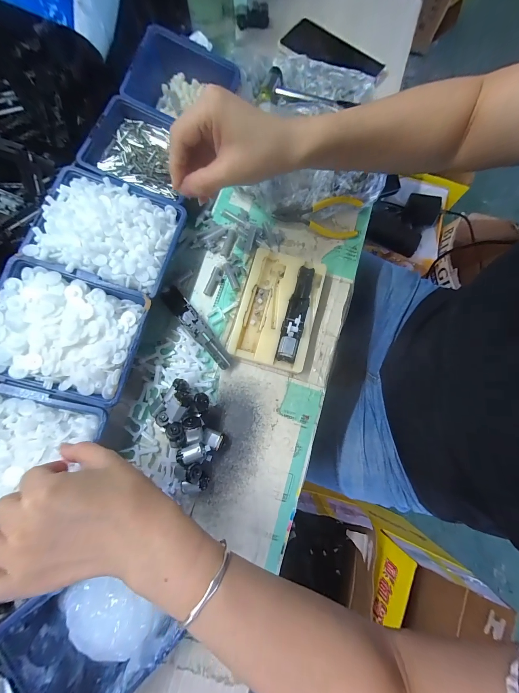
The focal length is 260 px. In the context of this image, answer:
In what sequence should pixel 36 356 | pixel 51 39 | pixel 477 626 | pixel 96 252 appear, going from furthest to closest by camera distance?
1. pixel 477 626
2. pixel 51 39
3. pixel 96 252
4. pixel 36 356

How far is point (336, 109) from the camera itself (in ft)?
1.119

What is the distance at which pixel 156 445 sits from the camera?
28.8 centimetres

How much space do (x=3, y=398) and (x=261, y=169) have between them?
31.5cm

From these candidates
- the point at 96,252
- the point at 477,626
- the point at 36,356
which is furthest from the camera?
the point at 477,626

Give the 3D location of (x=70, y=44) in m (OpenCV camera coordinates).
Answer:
(-0.231, -0.367, 0.313)

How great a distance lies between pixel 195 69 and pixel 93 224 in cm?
27.9

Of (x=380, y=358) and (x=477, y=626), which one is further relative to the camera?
(x=477, y=626)

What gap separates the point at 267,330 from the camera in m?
0.300

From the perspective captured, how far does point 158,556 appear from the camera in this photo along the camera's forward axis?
16.9 cm

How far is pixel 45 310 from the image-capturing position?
0.249 metres

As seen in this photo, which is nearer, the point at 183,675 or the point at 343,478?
the point at 183,675

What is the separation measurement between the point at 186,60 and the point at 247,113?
0.838 feet

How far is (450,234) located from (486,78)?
553mm

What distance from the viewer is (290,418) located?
300 millimetres

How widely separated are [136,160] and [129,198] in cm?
7.3

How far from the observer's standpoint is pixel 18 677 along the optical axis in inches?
7.93

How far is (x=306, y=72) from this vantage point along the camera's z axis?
1.177ft

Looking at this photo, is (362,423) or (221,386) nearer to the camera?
(221,386)

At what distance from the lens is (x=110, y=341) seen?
261mm

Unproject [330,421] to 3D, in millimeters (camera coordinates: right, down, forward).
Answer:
(126, 134, 460)

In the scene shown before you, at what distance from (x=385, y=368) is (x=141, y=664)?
41.1 cm

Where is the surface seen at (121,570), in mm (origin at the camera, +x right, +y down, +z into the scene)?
(-91, 148, 170)
